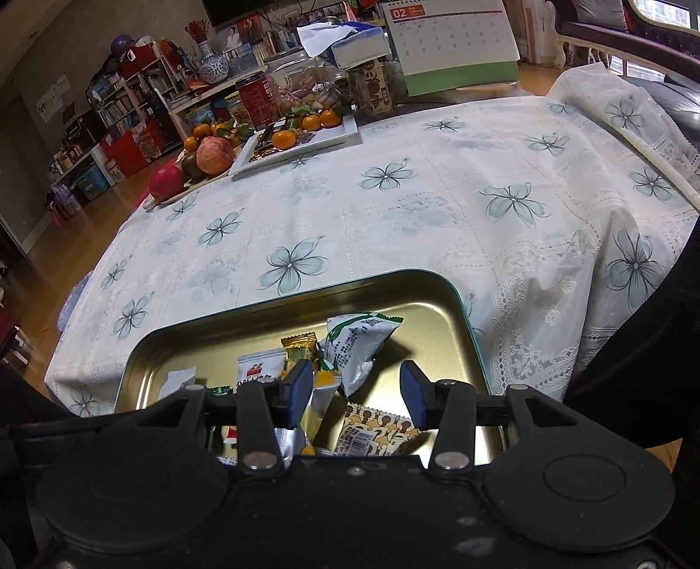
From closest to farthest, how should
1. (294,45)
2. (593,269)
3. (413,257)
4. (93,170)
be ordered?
(593,269), (413,257), (294,45), (93,170)

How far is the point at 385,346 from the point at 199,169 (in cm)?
57.7

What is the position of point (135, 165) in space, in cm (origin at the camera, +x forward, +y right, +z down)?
(234.4, -204.9, -112.4)

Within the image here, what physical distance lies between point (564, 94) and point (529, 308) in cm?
52.0

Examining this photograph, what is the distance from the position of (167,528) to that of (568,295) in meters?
0.287

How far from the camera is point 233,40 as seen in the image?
206.5 centimetres

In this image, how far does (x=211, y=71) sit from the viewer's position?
2.008 m

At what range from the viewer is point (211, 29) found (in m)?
1.912

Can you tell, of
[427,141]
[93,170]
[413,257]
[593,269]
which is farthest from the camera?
[93,170]

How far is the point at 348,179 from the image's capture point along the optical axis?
438mm

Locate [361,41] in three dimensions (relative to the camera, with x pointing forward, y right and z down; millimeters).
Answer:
(443, 5, -420)

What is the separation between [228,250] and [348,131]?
29.2 centimetres

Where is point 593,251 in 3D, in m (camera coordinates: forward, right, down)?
(0.217, 0.194, -0.030)

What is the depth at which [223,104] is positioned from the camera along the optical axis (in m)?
2.113

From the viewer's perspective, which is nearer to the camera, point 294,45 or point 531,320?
point 531,320

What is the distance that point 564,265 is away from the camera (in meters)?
0.246

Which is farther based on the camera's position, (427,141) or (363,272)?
(427,141)

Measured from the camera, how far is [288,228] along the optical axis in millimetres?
391

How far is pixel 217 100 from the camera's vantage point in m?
2.087

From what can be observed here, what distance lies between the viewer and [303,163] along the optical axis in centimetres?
51.5

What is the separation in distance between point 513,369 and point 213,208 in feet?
1.630

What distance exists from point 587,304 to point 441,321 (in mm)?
123

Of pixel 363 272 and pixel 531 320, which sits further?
pixel 363 272
